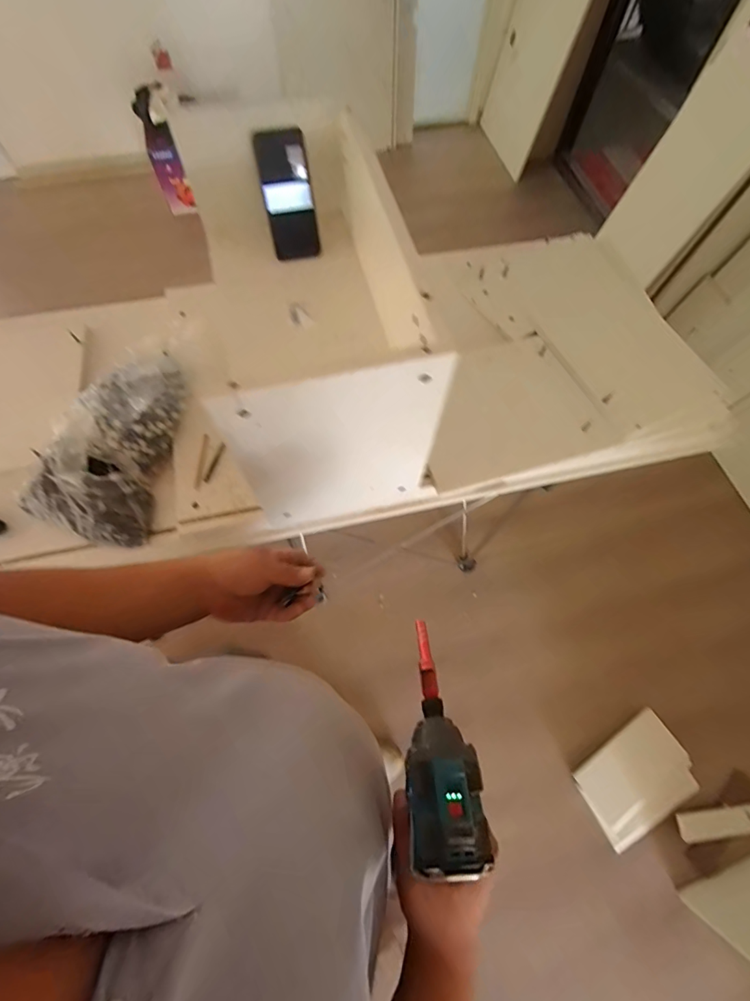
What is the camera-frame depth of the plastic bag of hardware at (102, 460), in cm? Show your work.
Opposite edges: (166, 352), (83, 538)
Real size parallel to the image plane: about 36.8 cm
Size in the image = sqrt((166 - 83)^2 + (538 - 352)^2) = 204 px
Focal length: about 430 px
Distance = focal length * real size / size in the image = 430 * 36.8 / 204 = 77.6 cm
